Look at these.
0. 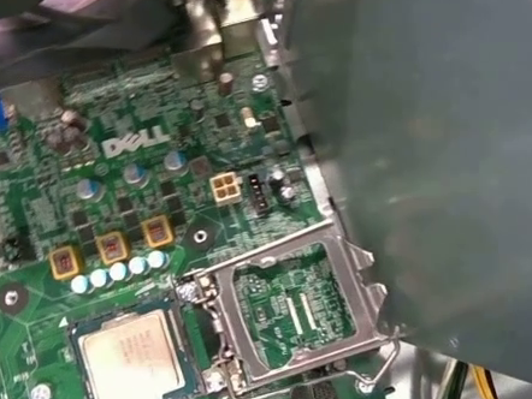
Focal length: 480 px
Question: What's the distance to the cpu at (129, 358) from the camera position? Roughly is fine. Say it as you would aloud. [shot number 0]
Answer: seven inches

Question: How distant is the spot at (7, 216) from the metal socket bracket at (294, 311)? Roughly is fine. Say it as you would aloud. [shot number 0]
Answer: five inches

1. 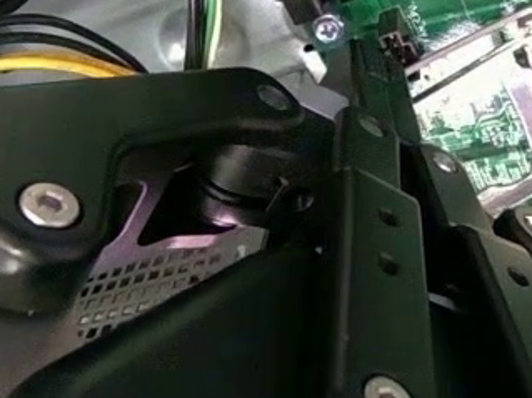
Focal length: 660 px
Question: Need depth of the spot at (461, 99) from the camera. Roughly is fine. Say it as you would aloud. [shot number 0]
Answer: three inches

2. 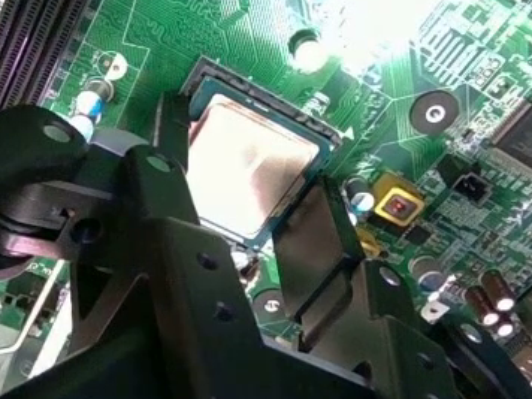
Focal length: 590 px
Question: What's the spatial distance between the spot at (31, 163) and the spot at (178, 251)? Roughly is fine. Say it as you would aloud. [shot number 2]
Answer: one inch

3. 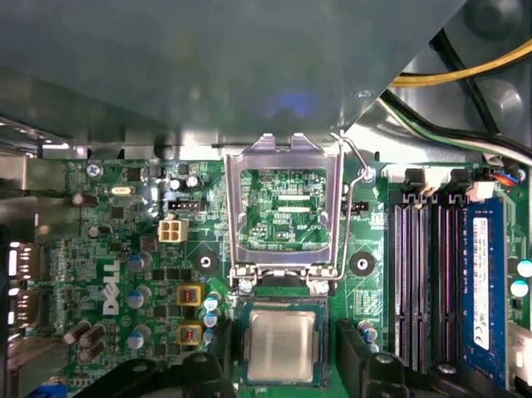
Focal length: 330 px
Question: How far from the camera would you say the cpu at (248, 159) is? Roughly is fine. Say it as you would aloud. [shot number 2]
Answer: six inches

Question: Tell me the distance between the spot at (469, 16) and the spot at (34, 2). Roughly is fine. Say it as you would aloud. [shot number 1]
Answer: five inches

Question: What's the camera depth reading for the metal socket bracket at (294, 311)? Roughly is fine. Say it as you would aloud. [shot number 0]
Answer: eight inches

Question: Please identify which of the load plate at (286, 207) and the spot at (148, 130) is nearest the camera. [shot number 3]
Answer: the spot at (148, 130)

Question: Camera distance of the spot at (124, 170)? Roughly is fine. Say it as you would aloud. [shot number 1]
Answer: four inches

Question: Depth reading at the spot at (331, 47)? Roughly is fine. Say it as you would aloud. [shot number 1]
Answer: seven inches

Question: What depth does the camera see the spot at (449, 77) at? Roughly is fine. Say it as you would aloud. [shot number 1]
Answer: seven inches

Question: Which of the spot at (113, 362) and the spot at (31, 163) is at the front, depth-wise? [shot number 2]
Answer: the spot at (113, 362)

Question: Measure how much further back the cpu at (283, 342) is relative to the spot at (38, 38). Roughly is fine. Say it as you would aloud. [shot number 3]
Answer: three inches

